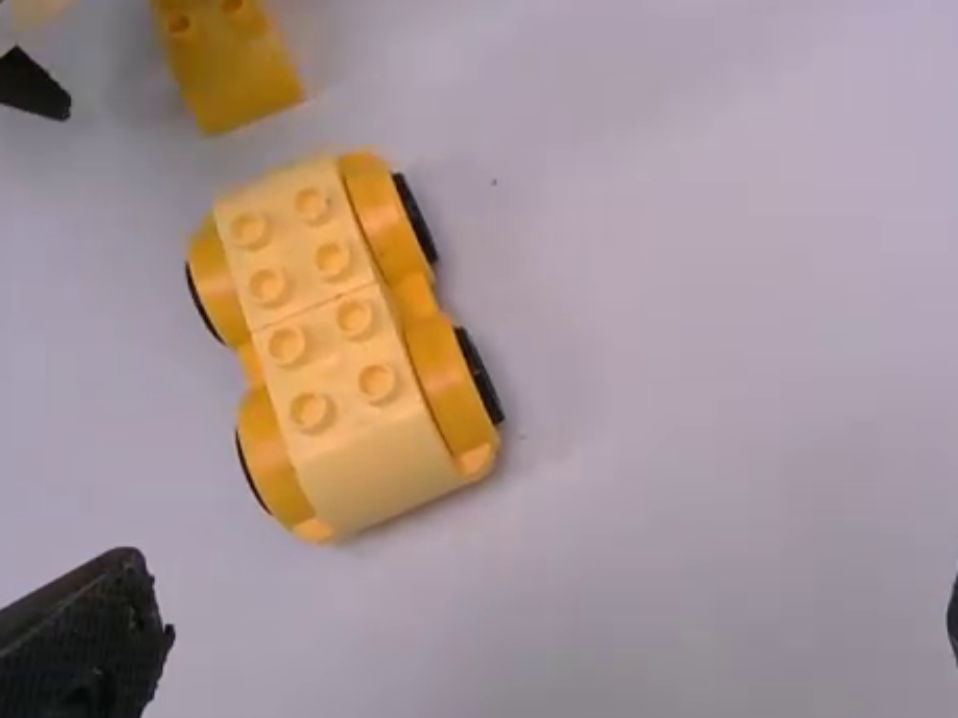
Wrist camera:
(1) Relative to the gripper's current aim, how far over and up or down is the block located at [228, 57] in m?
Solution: left 0.09 meters, up 0.03 meters
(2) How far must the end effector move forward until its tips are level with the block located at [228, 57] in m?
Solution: roughly 0.17 meters
